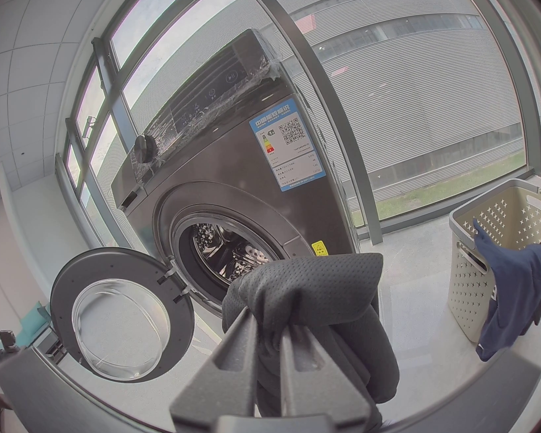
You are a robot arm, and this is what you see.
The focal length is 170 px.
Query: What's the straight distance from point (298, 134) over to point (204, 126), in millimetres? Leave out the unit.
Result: 142
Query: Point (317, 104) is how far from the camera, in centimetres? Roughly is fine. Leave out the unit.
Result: 73
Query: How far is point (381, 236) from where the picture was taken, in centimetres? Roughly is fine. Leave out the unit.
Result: 86
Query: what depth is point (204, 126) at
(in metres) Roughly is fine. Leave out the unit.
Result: 0.23
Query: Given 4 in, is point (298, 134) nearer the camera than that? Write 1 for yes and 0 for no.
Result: 0
